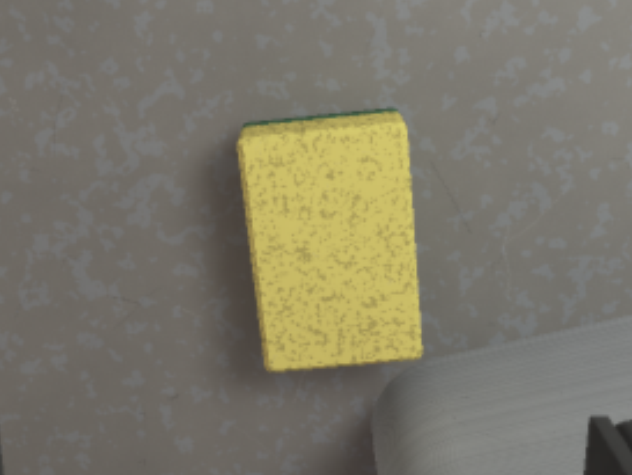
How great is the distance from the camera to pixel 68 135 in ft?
1.057

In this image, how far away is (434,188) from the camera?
0.332 meters

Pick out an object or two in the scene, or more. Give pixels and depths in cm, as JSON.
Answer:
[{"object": "sponge", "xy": [332, 239], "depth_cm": 31.0}]

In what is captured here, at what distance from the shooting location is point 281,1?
308 millimetres

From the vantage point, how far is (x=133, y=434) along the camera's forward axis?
363 mm
